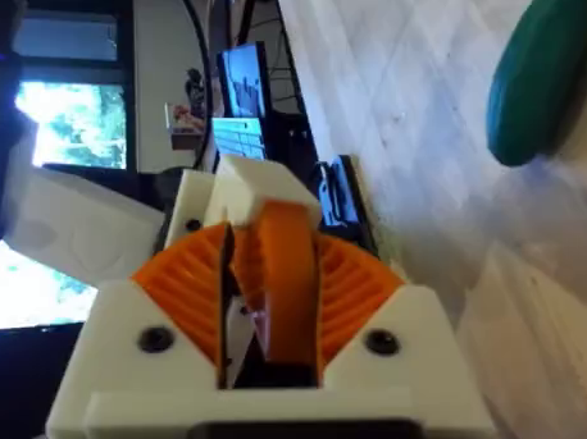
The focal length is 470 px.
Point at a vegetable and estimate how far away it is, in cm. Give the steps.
Location: (544, 73)
Edge pixels: (502, 56), (584, 91)
Size in pixels = √((584 - 502)² + (91 - 56)²) = 89 px
Real size ≈ 4.1 cm
Distance = focal length × real size / size in pixels = 470 × 4.1 / 89 = 21.7 cm
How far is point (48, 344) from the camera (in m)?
1.91
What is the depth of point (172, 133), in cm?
210.4
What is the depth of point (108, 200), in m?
0.27
